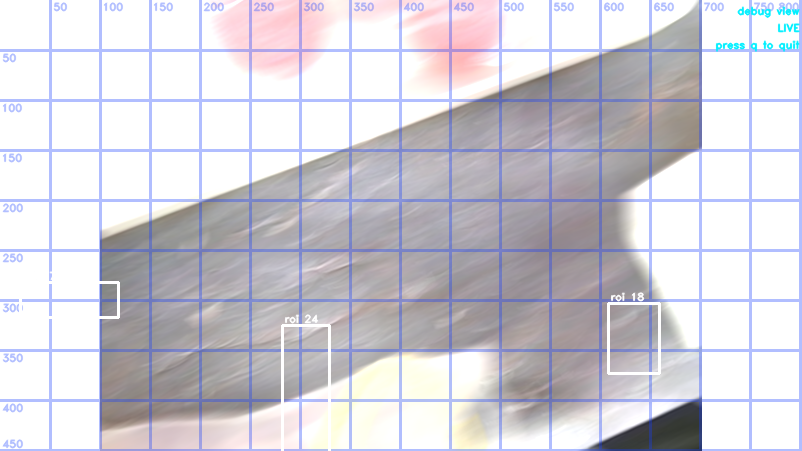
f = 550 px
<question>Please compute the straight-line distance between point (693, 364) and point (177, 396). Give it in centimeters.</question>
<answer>approx. 23.6 cm</answer>
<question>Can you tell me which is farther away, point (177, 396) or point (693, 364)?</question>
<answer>point (693, 364)</answer>
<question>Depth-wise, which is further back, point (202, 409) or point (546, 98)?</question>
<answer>point (546, 98)</answer>
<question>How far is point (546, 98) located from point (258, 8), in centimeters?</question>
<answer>approx. 13.3 cm</answer>
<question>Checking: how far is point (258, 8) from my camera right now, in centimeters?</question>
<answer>approx. 21.3 cm</answer>
